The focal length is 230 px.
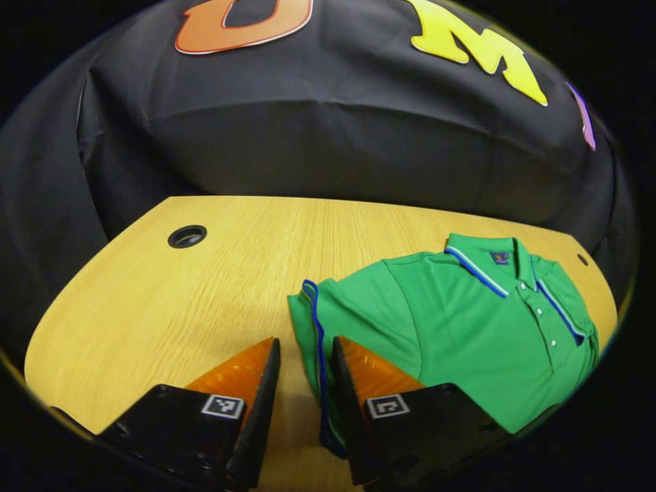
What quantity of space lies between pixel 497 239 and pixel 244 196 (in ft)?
1.353

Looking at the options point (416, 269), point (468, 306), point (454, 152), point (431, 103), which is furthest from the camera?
point (454, 152)

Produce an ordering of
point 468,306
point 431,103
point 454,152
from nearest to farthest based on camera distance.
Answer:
1. point 468,306
2. point 431,103
3. point 454,152

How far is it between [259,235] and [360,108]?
252 mm

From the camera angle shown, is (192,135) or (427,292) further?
(192,135)

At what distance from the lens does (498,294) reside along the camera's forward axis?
182 mm

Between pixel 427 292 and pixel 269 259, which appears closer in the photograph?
pixel 427 292

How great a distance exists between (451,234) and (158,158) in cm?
49.2

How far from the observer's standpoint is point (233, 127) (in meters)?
0.277

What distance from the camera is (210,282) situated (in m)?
0.171

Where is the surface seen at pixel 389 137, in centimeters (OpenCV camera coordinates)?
(9.5, -18.6, 29.5)

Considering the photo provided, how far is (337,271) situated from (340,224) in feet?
0.316

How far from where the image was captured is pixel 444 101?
24.7 centimetres

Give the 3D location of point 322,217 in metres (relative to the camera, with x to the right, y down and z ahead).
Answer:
(-0.007, -0.043, 0.294)

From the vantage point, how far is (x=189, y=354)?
0.111 metres

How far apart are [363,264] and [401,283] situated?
0.043 meters

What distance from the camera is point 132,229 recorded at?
0.234 m

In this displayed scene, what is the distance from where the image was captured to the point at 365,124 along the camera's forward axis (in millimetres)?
285

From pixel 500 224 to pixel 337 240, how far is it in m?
0.336

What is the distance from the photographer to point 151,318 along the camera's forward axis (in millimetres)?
127

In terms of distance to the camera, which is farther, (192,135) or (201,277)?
(192,135)

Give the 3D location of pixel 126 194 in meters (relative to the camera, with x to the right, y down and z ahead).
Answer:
(-0.420, -0.130, 0.317)

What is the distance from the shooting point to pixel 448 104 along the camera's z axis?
249mm
